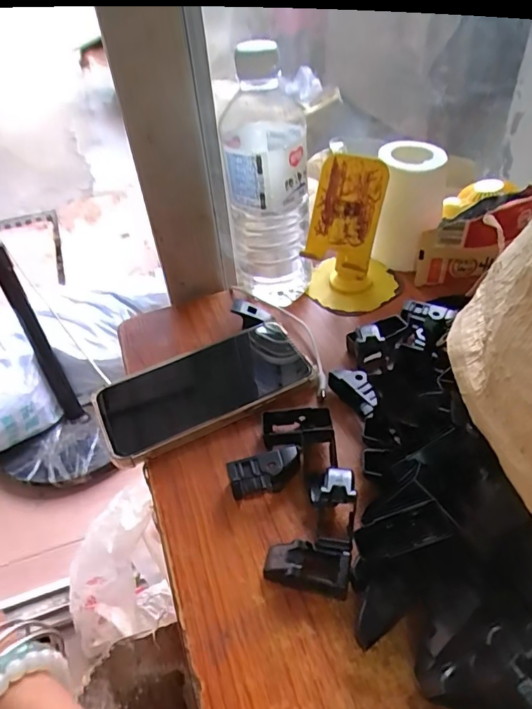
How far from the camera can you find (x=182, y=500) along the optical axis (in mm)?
330

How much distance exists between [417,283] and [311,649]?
34.1cm

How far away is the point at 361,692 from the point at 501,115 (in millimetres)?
1117

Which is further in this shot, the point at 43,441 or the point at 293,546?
the point at 43,441

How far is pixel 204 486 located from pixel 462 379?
184 millimetres

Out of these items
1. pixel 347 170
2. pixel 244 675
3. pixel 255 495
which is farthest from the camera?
pixel 347 170

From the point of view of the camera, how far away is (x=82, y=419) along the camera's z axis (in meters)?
1.128

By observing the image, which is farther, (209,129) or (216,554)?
(209,129)

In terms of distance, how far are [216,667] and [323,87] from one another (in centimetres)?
176.9

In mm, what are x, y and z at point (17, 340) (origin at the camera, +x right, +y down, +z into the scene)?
(-545, -30, 1067)

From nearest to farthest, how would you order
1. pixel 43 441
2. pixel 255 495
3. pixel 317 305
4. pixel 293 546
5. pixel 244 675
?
pixel 244 675, pixel 293 546, pixel 255 495, pixel 317 305, pixel 43 441

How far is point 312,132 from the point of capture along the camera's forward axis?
1.349 meters

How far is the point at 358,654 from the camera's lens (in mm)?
257

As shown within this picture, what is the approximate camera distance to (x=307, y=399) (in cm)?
38.7

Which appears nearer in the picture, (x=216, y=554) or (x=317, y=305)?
(x=216, y=554)

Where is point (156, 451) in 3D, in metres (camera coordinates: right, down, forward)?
(-0.079, 0.070, 0.352)

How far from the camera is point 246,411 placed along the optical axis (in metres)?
0.371

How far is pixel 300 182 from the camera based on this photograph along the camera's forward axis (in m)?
0.404

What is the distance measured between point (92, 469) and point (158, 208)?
0.705 meters

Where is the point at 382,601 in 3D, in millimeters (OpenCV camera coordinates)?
(63, 133, 261)

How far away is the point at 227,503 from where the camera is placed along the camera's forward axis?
0.327 m

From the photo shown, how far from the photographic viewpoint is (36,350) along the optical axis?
3.421 feet

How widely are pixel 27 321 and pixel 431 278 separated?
33.01 inches
